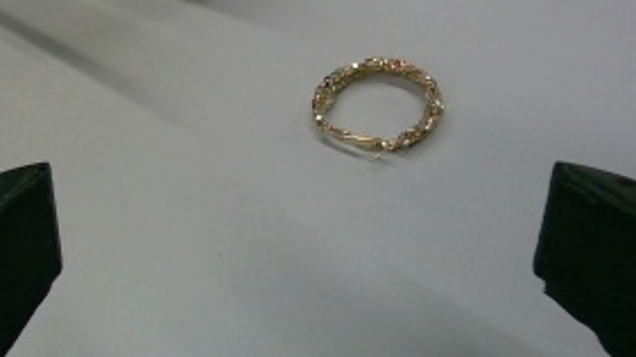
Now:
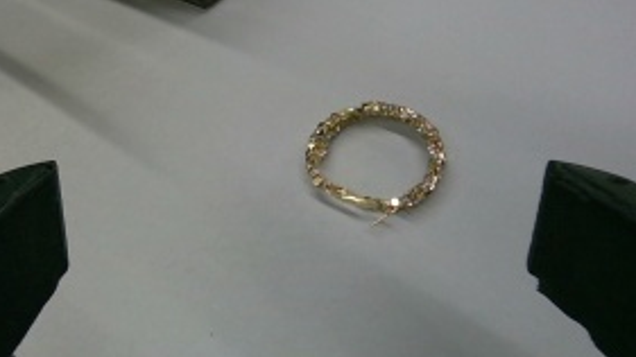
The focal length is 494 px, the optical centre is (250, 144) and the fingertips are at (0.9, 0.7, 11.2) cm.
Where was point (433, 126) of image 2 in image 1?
[431, 78]
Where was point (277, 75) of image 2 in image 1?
[288, 42]
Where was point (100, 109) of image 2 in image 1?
[126, 75]
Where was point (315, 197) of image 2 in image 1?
[320, 141]
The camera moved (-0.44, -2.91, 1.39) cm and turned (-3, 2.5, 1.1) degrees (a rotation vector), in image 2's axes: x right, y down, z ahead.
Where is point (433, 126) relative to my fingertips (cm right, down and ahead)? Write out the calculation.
Match in image 1: (431, 78)
Lens distortion: small
With the camera's turn undone = (431, 78) rotated by (3, -2.5, -1.1) degrees = (407, 49)
Parallax in y = 49 - 126 = -77 px
Pixels from centre = 49 - 144 = -95 px
Depth = (focal length * move down - pixels from centre * move ahead) / parallax = (494 * (-2.91) - (-95) * 1.39) / (-77) = (-1437.54 - (-132.05)) / (-77) = -1305.49 / (-77) = 17.0 cm
Right of the camera = (x - centre x) * depth / focal length = (433 - 250) * 17.0 / 494 = 6.3 cm
Down from the camera = (y - centre y) * depth / focal length = (126 - 144) * 17.0 / 494 = -0.6 cm
From the fingertips = (right, down, depth) - fingertips = (6.3, -0.6, 17.0) - (0.9, 0.7, 11.2) = (5.4, -1.3, 5.8) cm
Between the fingers? no
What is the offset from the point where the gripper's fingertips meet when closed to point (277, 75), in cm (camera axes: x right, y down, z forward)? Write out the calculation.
Match in image 1: (288, 42)
Lens distortion: small
With the camera's turn undone = (288, 42) rotated by (3, -2.5, -1.1) degrees = (264, 14)
Parallax in y = 14 - 75 = -61 px
Pixels from centre = 14 - 144 = -130 px
Depth = (focal length * move down - pixels from centre * move ahead) / parallax = (494 * (-2.91) - (-130) * 1.39) / (-61) = (-1437.54 - (-180.7)) / (-61) = -1256.84 / (-61) = 20.6 cm
Right of the camera = (x - centre x) * depth / focal length = (277 - 250) * 20.6 / 494 = 1.1 cm
Down from the camera = (y - centre y) * depth / focal length = (75 - 144) * 20.6 / 494 = -2.9 cm
From the fingertips = (right, down, depth) - fingertips = (1.1, -2.9, 20.6) - (0.9, 0.7, 11.2) = (0.2, -3.6, 9.4) cm
Between the fingers? no
